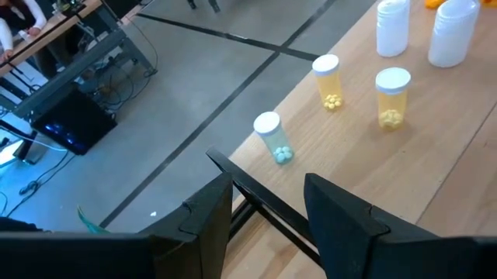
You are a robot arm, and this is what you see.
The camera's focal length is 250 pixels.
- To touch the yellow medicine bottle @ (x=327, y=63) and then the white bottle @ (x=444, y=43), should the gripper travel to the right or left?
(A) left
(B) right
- B
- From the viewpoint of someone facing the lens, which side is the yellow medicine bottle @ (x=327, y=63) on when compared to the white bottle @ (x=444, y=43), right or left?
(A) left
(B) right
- B
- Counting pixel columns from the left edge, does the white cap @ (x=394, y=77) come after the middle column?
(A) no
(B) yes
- B
